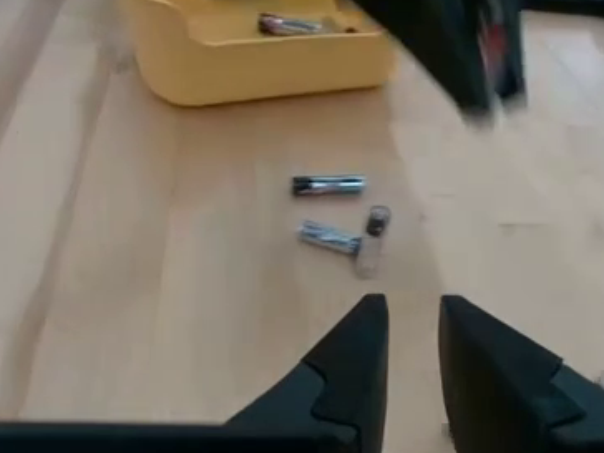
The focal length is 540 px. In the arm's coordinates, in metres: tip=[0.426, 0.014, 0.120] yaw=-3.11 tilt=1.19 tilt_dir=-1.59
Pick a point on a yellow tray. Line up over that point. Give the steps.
Yellow tray: at (189, 60)
Spot straight below the gripper: below the image
Gap right in the image ≈ -0.106 m
Gap up in the image ≈ 0.225 m
Image right, in the arm's axes = (cos(yaw), sin(yaw)) = (cos(-3.11), sin(-3.11)) = (-1.000, -0.032)
Image up, in the arm's axes = (-sin(yaw), cos(yaw)) = (0.032, -1.000)
Move = gap right · image right + gap up · image up = -0.106 · (-1.000, -0.032) + 0.225 · (0.032, -1.000) = (0.113, -0.222) m
Goal = tip + move = (0.426, 0.014) + (0.113, -0.222) = (0.539, -0.208) m
Distance to move = √(0.113² + (-0.222)²) = 0.249 m
Lined up to begin with (within 0.02 m)? 0.249 ≥ 0.02, so no
